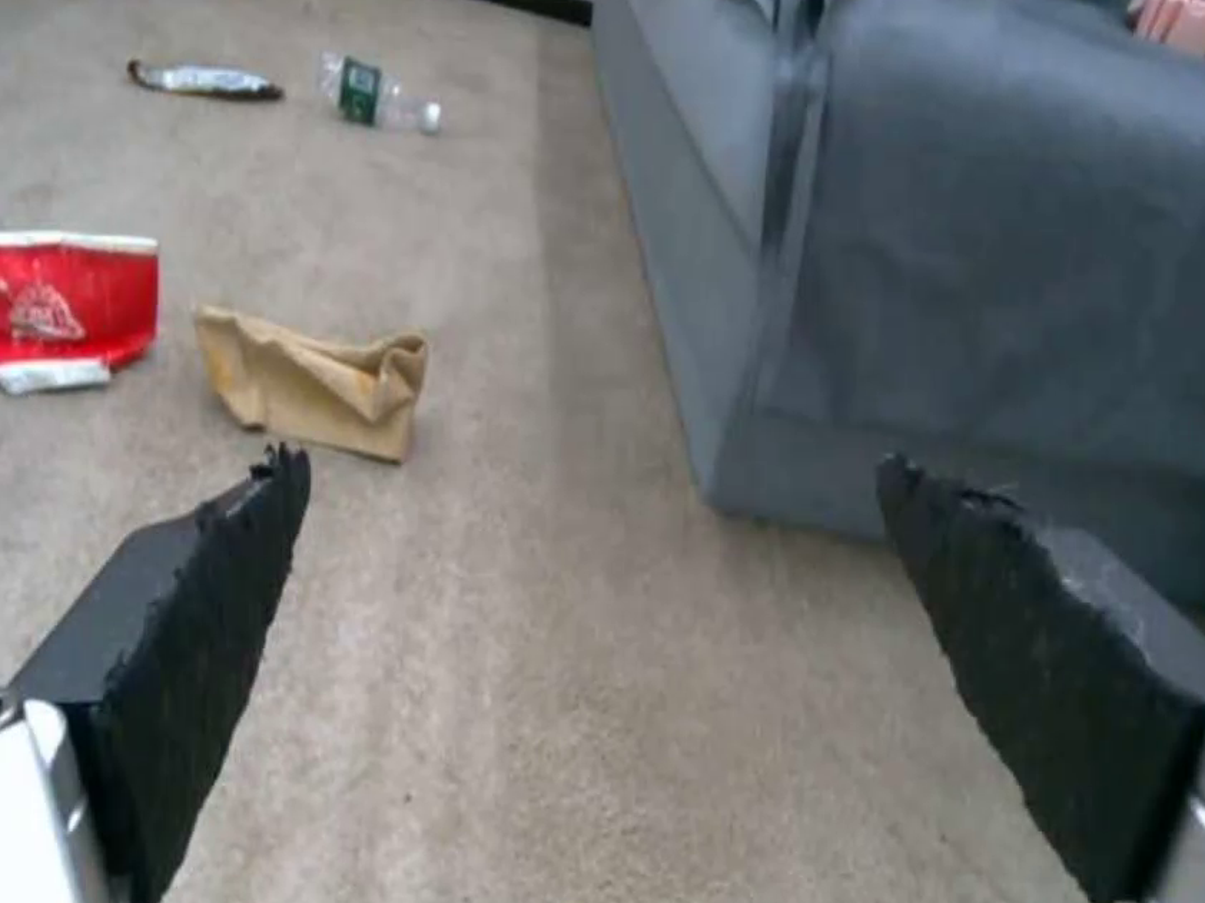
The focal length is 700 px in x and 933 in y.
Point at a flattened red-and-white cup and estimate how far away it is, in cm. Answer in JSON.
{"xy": [29, 306], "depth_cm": 53.6}
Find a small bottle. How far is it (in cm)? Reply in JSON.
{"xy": [374, 92], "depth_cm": 102.9}
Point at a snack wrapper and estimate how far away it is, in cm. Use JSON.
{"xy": [203, 79], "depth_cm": 100.8}
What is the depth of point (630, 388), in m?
0.716
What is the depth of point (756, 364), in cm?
48.0
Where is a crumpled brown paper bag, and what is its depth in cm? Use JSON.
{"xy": [315, 384], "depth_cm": 55.6}
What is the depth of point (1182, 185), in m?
0.421
